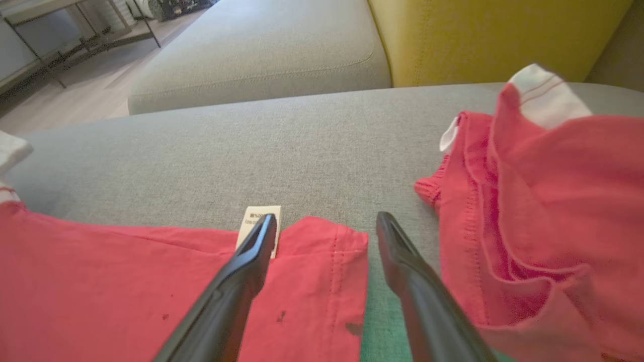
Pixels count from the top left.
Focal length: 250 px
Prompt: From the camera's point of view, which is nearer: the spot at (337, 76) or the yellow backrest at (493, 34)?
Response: the yellow backrest at (493, 34)

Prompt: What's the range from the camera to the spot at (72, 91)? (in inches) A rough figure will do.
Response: 61 in

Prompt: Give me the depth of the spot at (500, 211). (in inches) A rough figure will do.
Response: 4 in

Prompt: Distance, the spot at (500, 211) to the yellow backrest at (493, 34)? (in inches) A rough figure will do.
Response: 15 in

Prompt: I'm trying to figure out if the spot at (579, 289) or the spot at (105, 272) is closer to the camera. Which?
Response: the spot at (579, 289)

